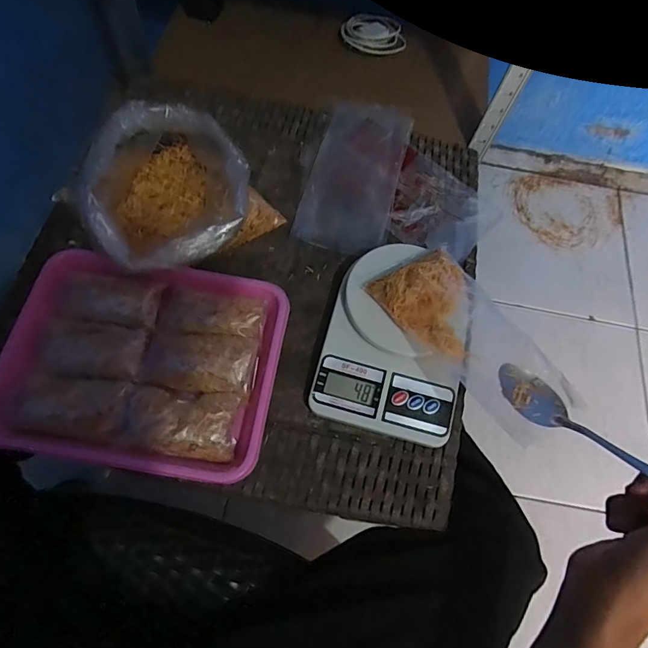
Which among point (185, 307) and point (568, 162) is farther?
point (568, 162)

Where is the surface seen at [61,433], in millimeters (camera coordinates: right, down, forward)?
(-207, 87, 347)

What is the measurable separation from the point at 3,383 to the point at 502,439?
2.572ft

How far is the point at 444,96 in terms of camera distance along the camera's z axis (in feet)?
2.544

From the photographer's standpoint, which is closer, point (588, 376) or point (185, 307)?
point (185, 307)

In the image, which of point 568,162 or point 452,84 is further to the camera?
point 568,162

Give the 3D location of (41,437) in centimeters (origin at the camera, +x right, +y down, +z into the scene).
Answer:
(-22.2, 8.9, 34.7)

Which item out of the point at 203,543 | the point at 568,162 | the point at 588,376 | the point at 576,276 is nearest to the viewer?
the point at 203,543

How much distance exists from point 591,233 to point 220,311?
99.9cm

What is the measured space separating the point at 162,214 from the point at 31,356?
17.9cm

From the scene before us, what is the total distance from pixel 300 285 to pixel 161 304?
134 millimetres

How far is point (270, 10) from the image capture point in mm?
807

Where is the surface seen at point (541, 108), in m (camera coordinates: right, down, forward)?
(0.509, -0.505, 1.022)

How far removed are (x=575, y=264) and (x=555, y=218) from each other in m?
0.126

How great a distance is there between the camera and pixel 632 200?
109.4cm

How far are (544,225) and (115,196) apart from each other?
963mm

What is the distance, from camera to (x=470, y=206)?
498 mm

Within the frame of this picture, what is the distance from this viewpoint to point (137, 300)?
393 mm

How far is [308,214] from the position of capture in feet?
1.568

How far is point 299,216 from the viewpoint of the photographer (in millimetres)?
475

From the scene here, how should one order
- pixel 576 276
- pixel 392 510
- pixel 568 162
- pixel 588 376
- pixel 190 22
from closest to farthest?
pixel 392 510
pixel 190 22
pixel 588 376
pixel 576 276
pixel 568 162

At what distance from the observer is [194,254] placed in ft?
1.278

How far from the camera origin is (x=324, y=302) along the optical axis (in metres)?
0.445
